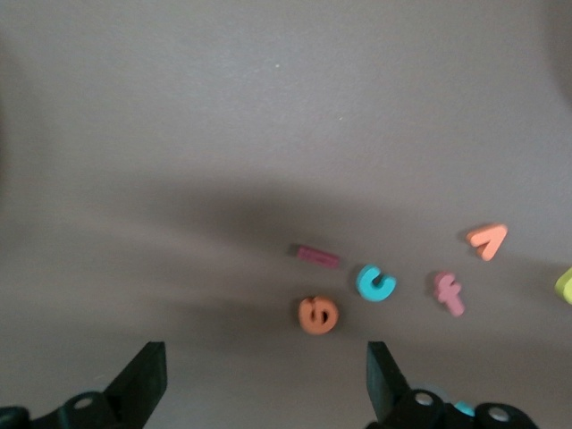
Q: how far away is the surface at column 214, row 95 from the camera in this shot
[a] 41 cm [b] 21 cm [c] 81 cm
A: b
Q: Is the surface at column 63, row 75 more than 9 cm from where the picture was taken?
[a] No [b] Yes
A: b
Q: Any idea how far the surface at column 505, row 362 is from the surface at column 492, row 103?
[a] 41 cm [b] 4 cm [c] 19 cm [d] 9 cm
A: c
